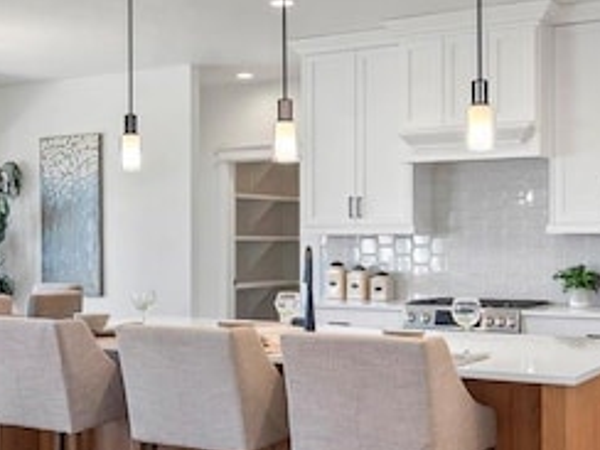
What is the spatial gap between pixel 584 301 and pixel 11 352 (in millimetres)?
3459

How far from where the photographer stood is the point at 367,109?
21.1 ft

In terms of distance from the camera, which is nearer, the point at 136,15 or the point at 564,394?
the point at 564,394

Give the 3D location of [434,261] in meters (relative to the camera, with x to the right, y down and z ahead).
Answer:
(0.86, 0.24, 6.54)

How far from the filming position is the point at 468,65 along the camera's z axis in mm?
5937

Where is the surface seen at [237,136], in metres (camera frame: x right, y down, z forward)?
(-0.52, -0.73, 8.34)

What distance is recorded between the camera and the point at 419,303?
6.01m

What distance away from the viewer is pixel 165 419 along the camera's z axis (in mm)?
3352

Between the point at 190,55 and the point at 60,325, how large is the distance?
4.01 m

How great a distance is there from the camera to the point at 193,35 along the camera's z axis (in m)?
6.58

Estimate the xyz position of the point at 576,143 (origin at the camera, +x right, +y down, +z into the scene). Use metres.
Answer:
(1.56, -0.46, 5.78)

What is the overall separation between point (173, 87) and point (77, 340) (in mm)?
4387

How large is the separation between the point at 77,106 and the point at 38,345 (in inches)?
193

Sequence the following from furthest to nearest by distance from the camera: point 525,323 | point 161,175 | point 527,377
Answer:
point 161,175 → point 525,323 → point 527,377

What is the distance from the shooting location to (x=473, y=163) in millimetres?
6459

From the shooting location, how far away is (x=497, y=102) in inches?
227

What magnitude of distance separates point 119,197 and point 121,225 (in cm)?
22

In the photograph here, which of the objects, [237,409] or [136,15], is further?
[136,15]

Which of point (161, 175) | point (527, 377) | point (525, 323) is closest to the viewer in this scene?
point (527, 377)

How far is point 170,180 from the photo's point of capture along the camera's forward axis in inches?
303

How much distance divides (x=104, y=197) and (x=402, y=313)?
301 centimetres

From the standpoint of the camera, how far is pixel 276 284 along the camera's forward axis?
886 cm

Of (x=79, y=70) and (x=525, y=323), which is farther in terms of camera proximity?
(x=79, y=70)
